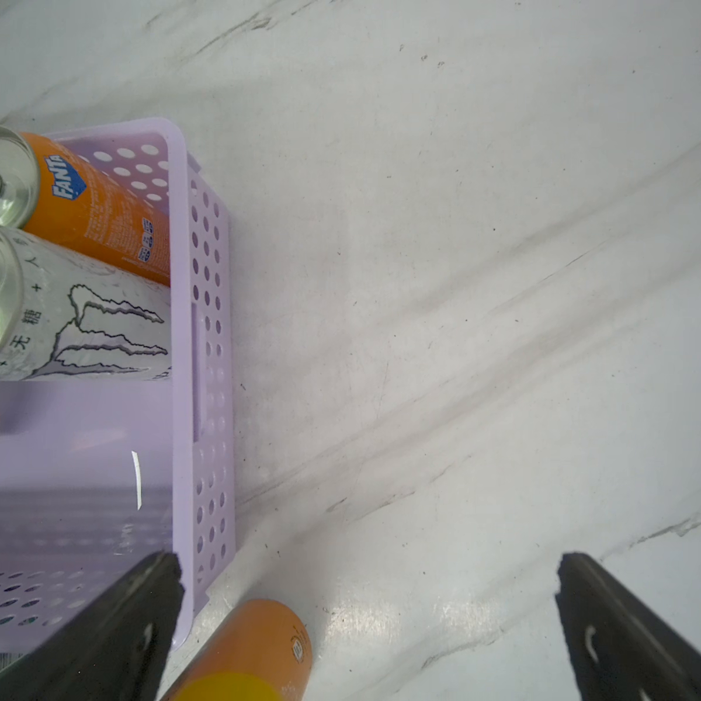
Q1. Relative to my gripper, is the slim silver-white can at (x=23, y=315) on the left or the right?
A1. left

Q2. Relative to my gripper, is the orange can at (x=90, y=207) on the left or the right?
A2. left

Q3. distance camera the slim silver-white can at (x=23, y=315)
Measure in m. Just the number.
A3. 0.144

Q4. Check the wrist cam and decide if the hand goes up or down to aim at the slim silver-white can at (x=23, y=315).
A4. up

Q5. Should the gripper go up or down in the onboard camera view so it's aimed squarely at the orange can at (x=90, y=207)?
A5. up

